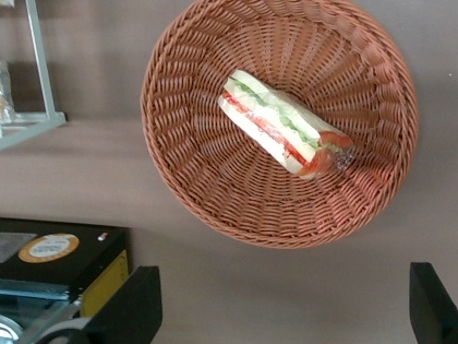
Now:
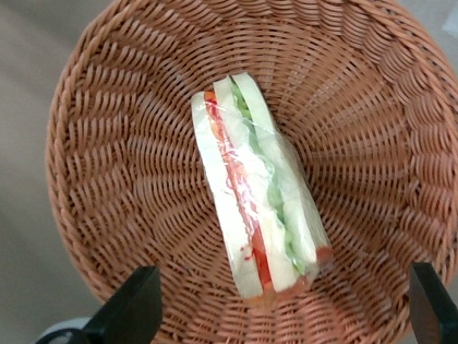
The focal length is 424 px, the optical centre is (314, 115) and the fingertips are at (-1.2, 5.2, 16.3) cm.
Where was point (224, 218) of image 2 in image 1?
[265, 145]
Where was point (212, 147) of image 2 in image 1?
[241, 118]
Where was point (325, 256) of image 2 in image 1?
[346, 142]
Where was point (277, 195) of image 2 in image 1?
[286, 119]
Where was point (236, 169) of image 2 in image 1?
[260, 121]
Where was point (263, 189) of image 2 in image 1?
[277, 120]
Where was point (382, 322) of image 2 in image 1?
[396, 157]
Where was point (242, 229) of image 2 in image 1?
[278, 145]
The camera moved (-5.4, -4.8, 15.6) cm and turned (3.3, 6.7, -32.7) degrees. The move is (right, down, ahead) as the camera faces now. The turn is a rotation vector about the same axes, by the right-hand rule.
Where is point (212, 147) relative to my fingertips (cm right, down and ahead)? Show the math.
Same point in image 1: (241, 118)
Lens distortion: small
With the camera's turn undone = (241, 118) rotated by (-3.3, -6.7, 32.7) degrees = (195, 87)
Disparity in y = 87 − 147 = -60 px
Pixels from centre = 87 − 115 = -28 px
Depth = (focal length × move down − pixels from centre × move ahead) / disparity = (424 × (-4.8) − (-28) × 15.6) / (-60) = (-2035.2 − (-436.8)) / (-60) = -1598.4 / (-60) = 26.6 cm
Right of the camera = (x − centre x) × depth / focal length = (212 − 314) × 26.6 / 424 = -6.4 cm
Down from the camera = (y − centre y) × depth / focal length = (147 − 115) × 26.6 / 424 = 2.0 cm
Offset = (right, down, depth) − fingertips = (-6.4, 2.0, 26.6) − (-1.2, 5.2, 16.3) = (-5.2, -3.2, 10.3) cm
Between the fingers? no
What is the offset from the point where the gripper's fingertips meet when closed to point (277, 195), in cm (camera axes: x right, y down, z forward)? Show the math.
Same point in image 1: (286, 119)
Lens distortion: small
With the camera's turn undone = (286, 119) rotated by (-3.3, -6.7, 32.7) degrees = (234, 112)
Disparity in y = 112 − 195 = -83 px
Pixels from centre = 112 − 115 = -3 px
Depth = (focal length × move down − pixels from centre × move ahead) / disparity = (424 × (-4.8) − (-3) × 15.6) / (-83) = (-2035.2 − (-46.8)) / (-83) = -1988.4 / (-83) = 24.0 cm
Right of the camera = (x − centre x) × depth / focal length = (277 − 314) × 24.0 / 424 = -2.1 cm
Down from the camera = (y − centre y) × depth / focal length = (195 − 115) × 24.0 / 424 = 4.5 cm
Offset = (right, down, depth) − fingertips = (-2.1, 4.5, 24.0) − (-1.2, 5.2, 16.3) = (-0.9, -0.7, 7.7) cm
Between the fingers? no
